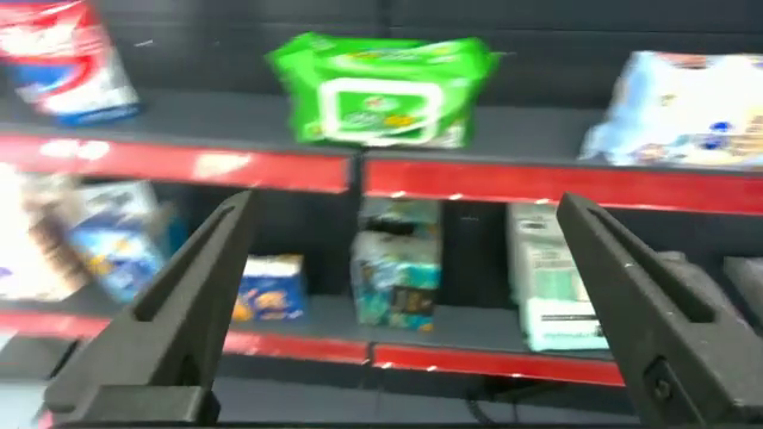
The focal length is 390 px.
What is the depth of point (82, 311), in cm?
72.8
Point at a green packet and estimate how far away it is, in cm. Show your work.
Pixel: (383, 91)
Edge pixels: (286, 87), (476, 94)
Size in pixels = sqrt((476 - 286)^2 + (94 - 87)^2) = 190 px
Physical size: about 19.6 cm
Distance = focal length * physical size / size in pixels = 390 * 19.6 / 190 = 40.2 cm
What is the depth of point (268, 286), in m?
0.649
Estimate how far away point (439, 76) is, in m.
0.384
